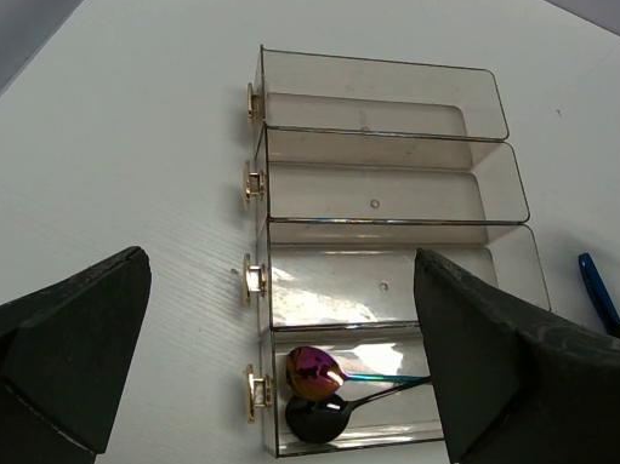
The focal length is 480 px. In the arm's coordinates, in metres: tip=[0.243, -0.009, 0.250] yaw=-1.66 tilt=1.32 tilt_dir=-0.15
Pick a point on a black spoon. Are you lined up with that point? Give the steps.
Black spoon: at (312, 419)
Going straight down, the gripper lands at: (218, 355)
Error right in the picture ≈ 0.067 m
Error up in the picture ≈ -0.045 m
Picture right, in the arm's axes = (cos(yaw), sin(yaw)) = (cos(-1.66), sin(-1.66)) = (-0.089, -0.996)
Picture up, in the arm's axes = (-sin(yaw), cos(yaw)) = (0.996, -0.089)
Move = error right · picture right + error up · picture up = 0.067 · (-0.089, -0.996) + (-0.045) · (0.996, -0.089) = (-0.051, -0.063) m
Target = tip + move = (0.243, -0.009) + (-0.051, -0.063) = (0.192, -0.072) m
Distance to move = √((-0.051)² + (-0.063)²) = 0.081 m
Lined up (within 0.02 m)? 0.081 ≥ 0.02, so no
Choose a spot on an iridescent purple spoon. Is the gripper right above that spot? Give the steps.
Iridescent purple spoon: at (312, 371)
Going straight down, the gripper lands at: (218, 355)
Error right in the picture ≈ 0.066 m
Error up in the picture ≈ -0.013 m
Picture right, in the arm's axes = (cos(yaw), sin(yaw)) = (cos(-1.66), sin(-1.66)) = (-0.089, -0.996)
Picture up, in the arm's axes = (-sin(yaw), cos(yaw)) = (0.996, -0.089)
Move = error right · picture right + error up · picture up = 0.066 · (-0.089, -0.996) + (-0.013) · (0.996, -0.089) = (-0.019, -0.065) m
Target = tip + move = (0.243, -0.009) + (-0.019, -0.065) = (0.224, -0.074) m
Distance to move = √((-0.019)² + (-0.065)²) = 0.068 m
Lined up (within 0.02 m)? 0.068 ≥ 0.02, so no
